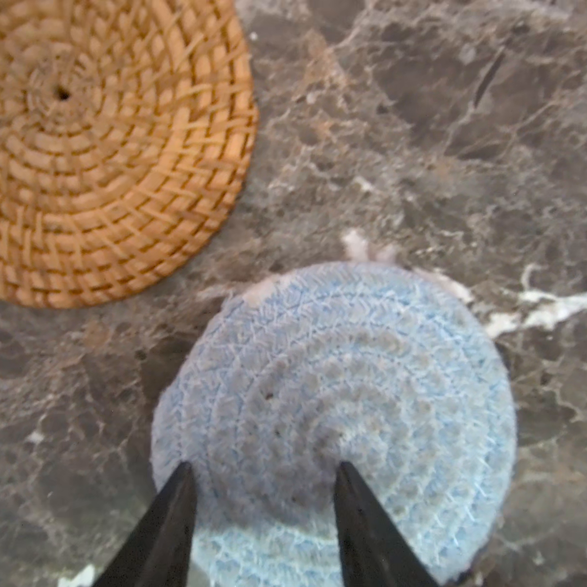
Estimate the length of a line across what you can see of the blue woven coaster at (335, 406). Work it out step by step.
True size: about 10.8 cm
Edges: (151, 430), (516, 417)
Size in the image = sqrt((516 - 151)^2 + (430 - 417)^2) = 365 px
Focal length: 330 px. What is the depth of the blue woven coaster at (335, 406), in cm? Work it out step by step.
Distance = focal length * true size / size in the image = 330 * 10.8 / 365 = 9.8 cm
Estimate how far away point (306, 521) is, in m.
0.099
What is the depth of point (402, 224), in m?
0.098
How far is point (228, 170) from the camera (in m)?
0.091
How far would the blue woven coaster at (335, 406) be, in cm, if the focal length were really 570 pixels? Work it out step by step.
Distance = focal length * true size / size in the image = 570 * 10.8 / 365 = 16.9 cm
